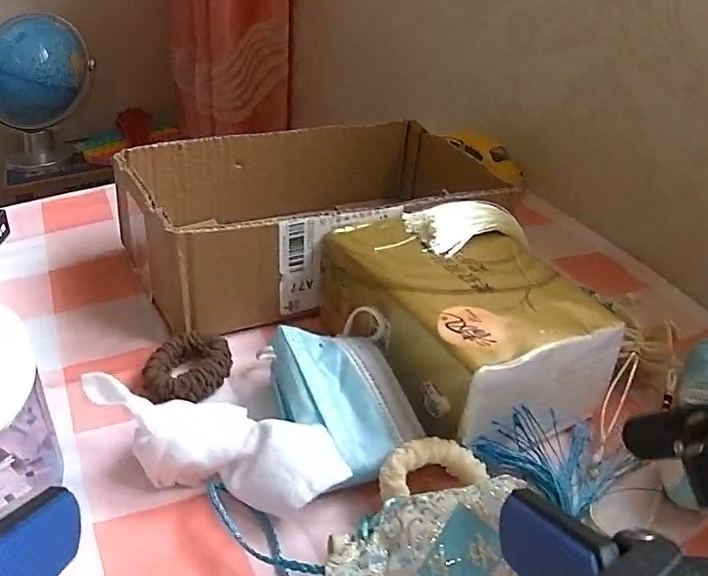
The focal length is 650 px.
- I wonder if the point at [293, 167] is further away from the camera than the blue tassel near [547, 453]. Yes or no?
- Yes.
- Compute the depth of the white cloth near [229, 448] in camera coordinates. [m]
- About 0.244 meters.
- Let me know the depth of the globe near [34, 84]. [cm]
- Depth: 95.9 centimeters.
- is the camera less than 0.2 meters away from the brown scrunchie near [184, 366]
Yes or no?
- No.
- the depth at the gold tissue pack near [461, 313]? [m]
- Somewhere near 0.276 meters.
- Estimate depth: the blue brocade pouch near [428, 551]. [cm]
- Somewhere near 20.5 centimeters.
